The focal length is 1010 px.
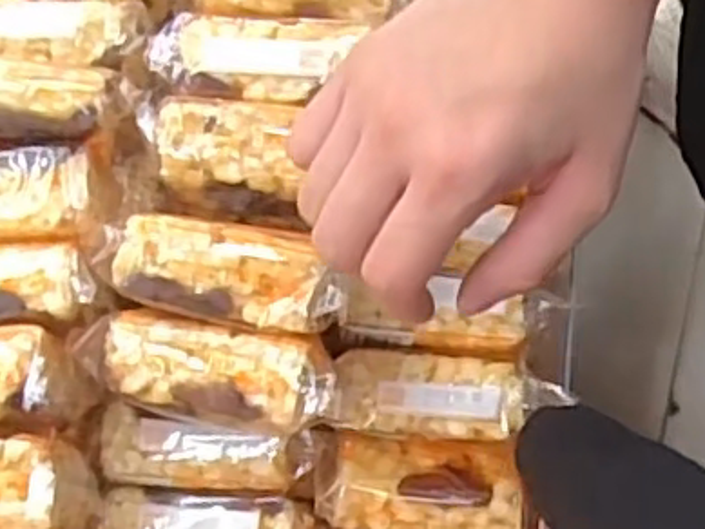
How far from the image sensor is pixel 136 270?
1.174ft

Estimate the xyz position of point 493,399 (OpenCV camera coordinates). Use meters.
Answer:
(0.056, 0.054, 0.402)

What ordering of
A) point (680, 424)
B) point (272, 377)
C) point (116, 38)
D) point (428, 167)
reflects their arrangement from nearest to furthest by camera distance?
point (428, 167)
point (272, 377)
point (116, 38)
point (680, 424)

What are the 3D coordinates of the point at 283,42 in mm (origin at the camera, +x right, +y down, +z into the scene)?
(-26, -84, 380)

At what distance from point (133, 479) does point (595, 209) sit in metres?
0.215

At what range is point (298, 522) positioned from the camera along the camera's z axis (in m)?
0.391

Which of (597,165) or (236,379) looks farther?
(236,379)

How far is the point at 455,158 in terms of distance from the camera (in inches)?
10.66

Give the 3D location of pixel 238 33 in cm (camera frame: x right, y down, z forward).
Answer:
(-4.3, -8.8, 38.3)

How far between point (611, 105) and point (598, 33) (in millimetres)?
20

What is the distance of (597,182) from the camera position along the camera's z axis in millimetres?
290

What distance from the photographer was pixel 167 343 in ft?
1.195

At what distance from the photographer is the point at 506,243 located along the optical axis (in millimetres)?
305

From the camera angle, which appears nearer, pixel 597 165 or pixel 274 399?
pixel 597 165

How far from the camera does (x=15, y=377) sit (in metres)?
0.346

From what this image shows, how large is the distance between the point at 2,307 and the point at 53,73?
0.090 metres

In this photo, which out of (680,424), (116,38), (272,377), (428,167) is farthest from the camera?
(680,424)

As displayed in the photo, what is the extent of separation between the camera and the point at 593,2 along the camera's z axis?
0.917ft

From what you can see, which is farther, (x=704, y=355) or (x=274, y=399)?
(x=704, y=355)

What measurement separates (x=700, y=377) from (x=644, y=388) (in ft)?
0.104

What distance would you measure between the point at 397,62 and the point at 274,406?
134 millimetres

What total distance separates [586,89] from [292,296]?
0.129 meters

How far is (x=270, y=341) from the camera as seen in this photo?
358mm
